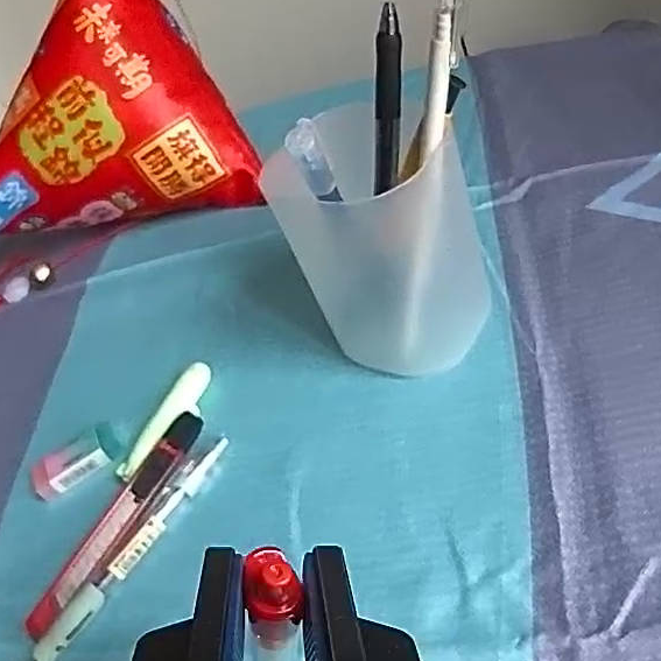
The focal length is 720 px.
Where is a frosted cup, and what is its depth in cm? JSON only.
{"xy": [395, 276], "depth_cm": 26.1}
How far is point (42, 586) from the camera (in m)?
0.302
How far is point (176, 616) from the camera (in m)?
0.266
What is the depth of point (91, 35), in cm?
38.7
